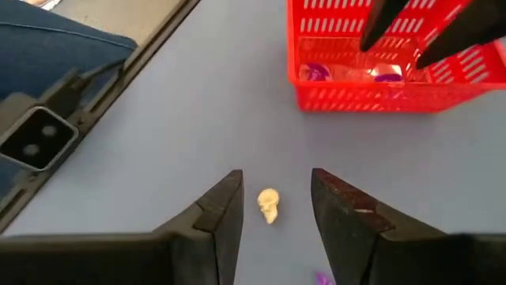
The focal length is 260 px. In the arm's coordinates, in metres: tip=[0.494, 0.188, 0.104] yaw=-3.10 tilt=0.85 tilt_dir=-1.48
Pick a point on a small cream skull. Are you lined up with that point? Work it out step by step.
Small cream skull: pixel (269, 205)
Spot straight below the gripper: (274, 226)
Gap right in the picture ≈ -0.003 m
Gap up in the picture ≈ 0.013 m
Picture right, in the arm's axes = (cos(yaw), sin(yaw)) = (cos(-3.10), sin(-3.10)) = (-0.999, -0.042)
Picture up, in the arm's axes = (-sin(yaw), cos(yaw)) = (0.042, -0.999)
Move = gap right · picture right + gap up · picture up = -0.003 · (-0.999, -0.042) + 0.013 · (0.042, -0.999) = (0.004, -0.013) m
Goal = tip + move = (0.494, 0.188) + (0.004, -0.013) = (0.498, 0.175) m
Length of the move = √(0.004² + (-0.013)²) = 0.014 m
Lined up (within 0.02 m)? 0.014 < 0.02, so yes
